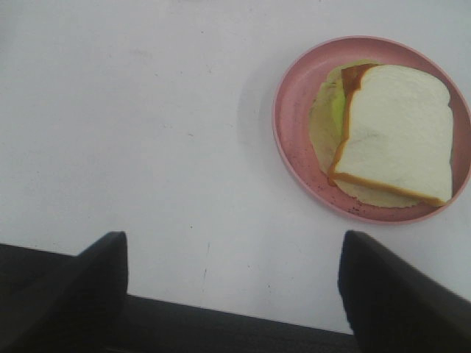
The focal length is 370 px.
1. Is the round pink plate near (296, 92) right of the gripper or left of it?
Right
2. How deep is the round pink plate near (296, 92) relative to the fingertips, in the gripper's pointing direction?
30.3 centimetres
